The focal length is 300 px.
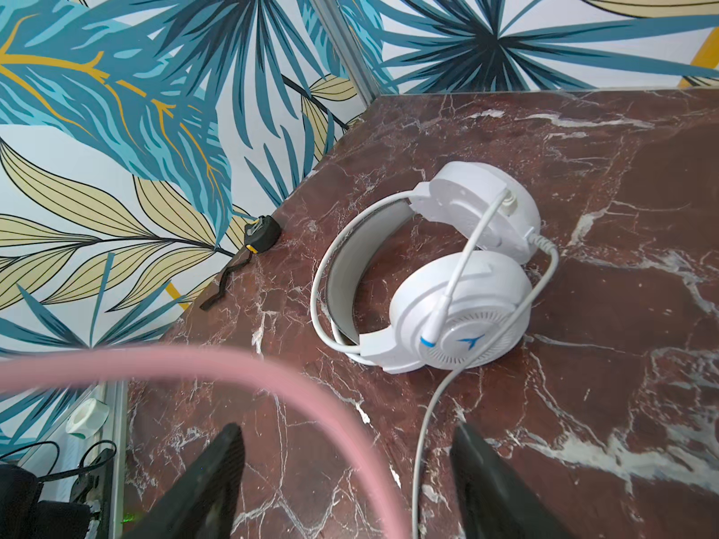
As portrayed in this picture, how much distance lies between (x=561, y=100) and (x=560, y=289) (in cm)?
23.5

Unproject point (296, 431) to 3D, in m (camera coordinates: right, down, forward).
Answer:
(-0.064, 0.151, 0.303)

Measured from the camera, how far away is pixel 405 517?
0.726 ft

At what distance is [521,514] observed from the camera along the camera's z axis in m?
0.06

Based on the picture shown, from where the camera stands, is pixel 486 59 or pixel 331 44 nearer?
pixel 486 59

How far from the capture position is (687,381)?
190 mm

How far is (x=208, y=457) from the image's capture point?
3.01 inches

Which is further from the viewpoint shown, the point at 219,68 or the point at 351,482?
the point at 219,68

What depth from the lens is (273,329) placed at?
404mm

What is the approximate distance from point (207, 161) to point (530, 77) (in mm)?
535

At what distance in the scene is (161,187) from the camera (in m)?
0.53

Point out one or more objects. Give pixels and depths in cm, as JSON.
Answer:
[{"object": "white headset", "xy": [458, 299], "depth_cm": 18.7}]

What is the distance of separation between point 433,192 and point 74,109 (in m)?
0.54

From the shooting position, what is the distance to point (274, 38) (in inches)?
21.47

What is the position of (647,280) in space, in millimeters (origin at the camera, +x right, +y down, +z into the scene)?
(202, 7, 225)

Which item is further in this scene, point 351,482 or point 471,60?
point 471,60

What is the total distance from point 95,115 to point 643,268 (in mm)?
688

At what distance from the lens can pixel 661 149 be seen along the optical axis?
270 mm
